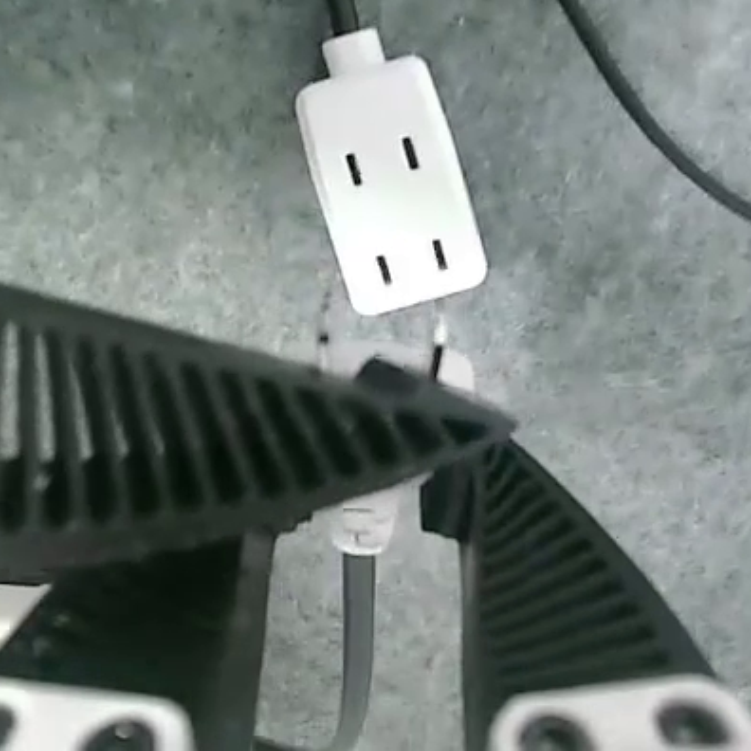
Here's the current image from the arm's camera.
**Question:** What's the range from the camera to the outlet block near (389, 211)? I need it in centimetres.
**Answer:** It's roughly 17.6 centimetres from the lens.

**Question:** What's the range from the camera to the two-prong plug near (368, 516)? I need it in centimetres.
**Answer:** It's roughly 11.9 centimetres from the lens.

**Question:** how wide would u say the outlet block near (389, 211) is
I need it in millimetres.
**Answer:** I'd estimate 29 millimetres.

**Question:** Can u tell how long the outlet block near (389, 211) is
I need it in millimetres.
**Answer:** Somewhere around 56 millimetres.

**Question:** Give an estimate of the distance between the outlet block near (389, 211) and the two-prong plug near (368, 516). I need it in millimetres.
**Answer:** I get 75 millimetres.

